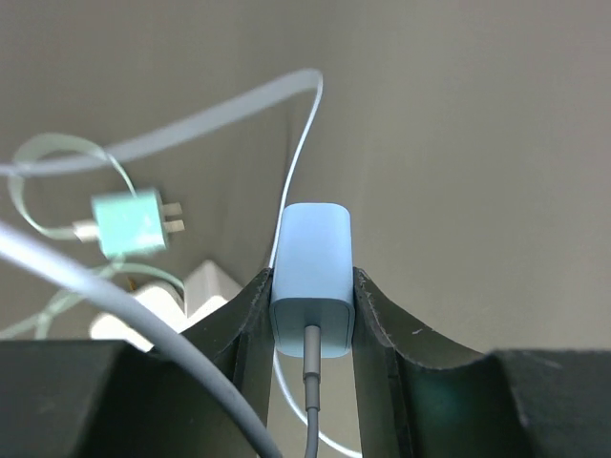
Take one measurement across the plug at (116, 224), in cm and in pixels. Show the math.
Actual size ~ 6.3 cm
Opposite edges: (75, 230), (164, 219)
Size in pixels = sqrt((164 - 75)**2 + (230 - 219)**2) = 90 px
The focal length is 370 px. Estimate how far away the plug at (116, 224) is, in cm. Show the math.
Distance = focal length * actual size / size in pixels = 370 * 6.3 / 90 = 25.9 cm
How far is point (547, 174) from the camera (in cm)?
31.3
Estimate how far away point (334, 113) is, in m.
0.297
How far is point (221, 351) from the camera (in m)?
0.069
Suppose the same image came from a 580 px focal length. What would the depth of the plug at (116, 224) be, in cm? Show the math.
Distance = focal length * actual size / size in pixels = 580 * 6.3 / 90 = 40.6 cm
